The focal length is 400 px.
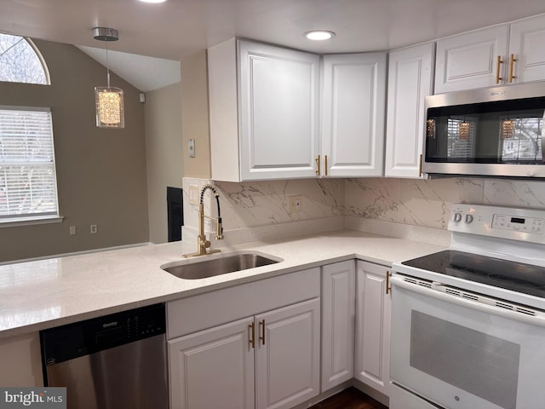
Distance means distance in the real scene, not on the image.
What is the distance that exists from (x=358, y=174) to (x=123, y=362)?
1.69 meters

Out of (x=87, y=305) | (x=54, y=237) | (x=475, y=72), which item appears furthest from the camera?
(x=54, y=237)

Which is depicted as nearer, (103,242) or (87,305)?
(87,305)

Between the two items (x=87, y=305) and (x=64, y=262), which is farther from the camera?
(x=64, y=262)

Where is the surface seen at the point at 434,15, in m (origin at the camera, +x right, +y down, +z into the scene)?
(0.74, -0.86, 1.81)

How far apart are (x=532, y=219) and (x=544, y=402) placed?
2.92 feet

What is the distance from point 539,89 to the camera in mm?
1743

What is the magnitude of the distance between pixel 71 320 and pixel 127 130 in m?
5.17

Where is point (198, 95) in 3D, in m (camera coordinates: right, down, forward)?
(-0.46, -0.69, 2.50)

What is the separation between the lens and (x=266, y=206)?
270 centimetres

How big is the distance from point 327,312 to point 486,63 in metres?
1.53

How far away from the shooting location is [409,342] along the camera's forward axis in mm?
2018

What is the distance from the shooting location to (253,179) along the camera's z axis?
7.46ft

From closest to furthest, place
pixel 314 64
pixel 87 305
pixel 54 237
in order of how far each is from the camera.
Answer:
pixel 87 305 → pixel 314 64 → pixel 54 237

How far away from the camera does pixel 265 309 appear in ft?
6.48

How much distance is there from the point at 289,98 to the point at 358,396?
1.84 meters

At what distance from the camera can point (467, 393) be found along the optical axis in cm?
180

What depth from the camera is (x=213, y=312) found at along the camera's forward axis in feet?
5.87

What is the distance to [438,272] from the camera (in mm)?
1920

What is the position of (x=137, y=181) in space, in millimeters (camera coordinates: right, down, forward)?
(-2125, -369, 6273)

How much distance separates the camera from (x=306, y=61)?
2.41m

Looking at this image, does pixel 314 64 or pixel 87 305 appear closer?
pixel 87 305

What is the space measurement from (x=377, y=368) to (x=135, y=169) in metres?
5.06
